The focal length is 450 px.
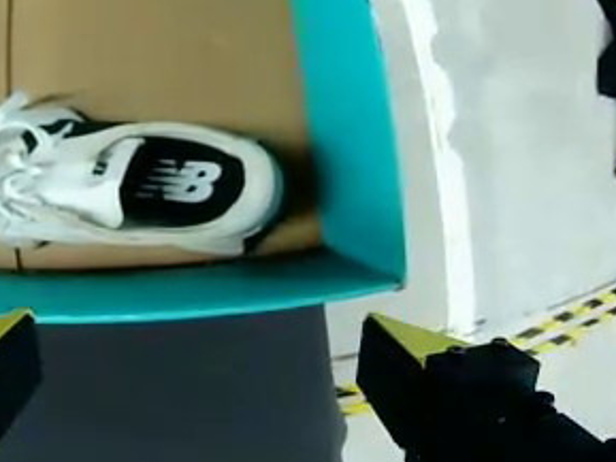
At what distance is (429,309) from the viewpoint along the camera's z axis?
1290 millimetres

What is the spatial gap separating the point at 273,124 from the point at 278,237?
9.1 cm

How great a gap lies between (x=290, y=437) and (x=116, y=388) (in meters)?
0.162

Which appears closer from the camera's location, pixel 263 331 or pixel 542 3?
pixel 263 331

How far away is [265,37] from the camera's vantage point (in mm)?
353

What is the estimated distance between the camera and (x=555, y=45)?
1.368 metres

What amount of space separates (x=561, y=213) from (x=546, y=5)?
2.427ft

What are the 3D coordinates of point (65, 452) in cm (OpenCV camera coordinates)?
(-20.7, 21.7, 34.0)

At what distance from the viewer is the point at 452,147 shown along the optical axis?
1.277 metres

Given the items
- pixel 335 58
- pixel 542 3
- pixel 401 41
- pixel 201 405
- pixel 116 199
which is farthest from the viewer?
pixel 542 3

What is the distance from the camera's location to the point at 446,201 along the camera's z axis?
1.278 meters

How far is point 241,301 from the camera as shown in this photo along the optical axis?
22.2 cm

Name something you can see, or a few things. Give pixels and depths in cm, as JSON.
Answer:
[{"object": "teal shoebox", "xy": [346, 88], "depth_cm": 27.0}]

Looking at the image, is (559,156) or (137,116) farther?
(559,156)

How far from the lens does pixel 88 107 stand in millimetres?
325

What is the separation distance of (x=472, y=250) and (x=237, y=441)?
1.095 metres

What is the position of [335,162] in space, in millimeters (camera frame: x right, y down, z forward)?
(20, -47, 312)

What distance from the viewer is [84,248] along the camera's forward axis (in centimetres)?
32.8
